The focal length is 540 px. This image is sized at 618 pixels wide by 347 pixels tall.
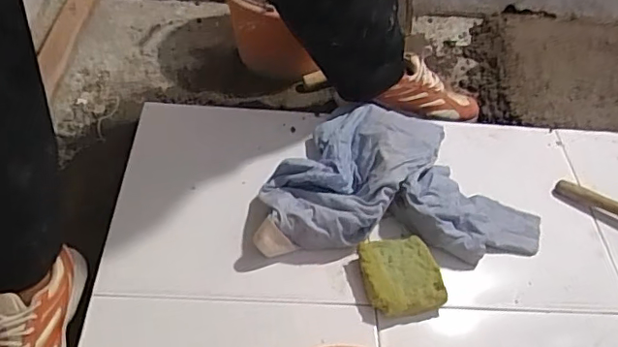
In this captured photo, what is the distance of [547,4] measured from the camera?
1.393 m

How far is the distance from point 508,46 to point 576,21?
0.244m

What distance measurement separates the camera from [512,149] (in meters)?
1.061

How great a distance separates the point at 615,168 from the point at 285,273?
0.664 m

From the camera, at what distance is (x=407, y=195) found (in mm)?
845

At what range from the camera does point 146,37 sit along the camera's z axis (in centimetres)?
126.6

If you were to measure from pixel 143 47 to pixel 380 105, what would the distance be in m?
0.575

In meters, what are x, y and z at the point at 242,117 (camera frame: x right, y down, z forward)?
(-0.129, -0.108, 1.053)

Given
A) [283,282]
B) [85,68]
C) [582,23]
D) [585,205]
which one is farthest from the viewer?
[582,23]

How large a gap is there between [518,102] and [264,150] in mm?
563

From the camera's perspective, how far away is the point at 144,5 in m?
1.345

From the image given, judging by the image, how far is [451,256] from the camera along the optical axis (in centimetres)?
83.8

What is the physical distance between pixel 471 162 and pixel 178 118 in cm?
55.6

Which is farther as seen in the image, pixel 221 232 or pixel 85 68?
pixel 85 68

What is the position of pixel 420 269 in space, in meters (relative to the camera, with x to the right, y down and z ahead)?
(0.165, 0.142, 0.802)

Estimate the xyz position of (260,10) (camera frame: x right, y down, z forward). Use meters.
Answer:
(-0.094, -0.314, 1.046)

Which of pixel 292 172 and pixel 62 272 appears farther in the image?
pixel 292 172

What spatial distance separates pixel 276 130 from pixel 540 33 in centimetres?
75.4

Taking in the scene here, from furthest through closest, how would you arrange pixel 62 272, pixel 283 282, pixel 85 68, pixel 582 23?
pixel 582 23 > pixel 85 68 > pixel 283 282 > pixel 62 272

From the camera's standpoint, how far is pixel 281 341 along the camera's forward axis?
0.751 meters

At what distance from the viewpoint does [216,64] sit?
4.102 ft

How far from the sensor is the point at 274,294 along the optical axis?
2.613 ft
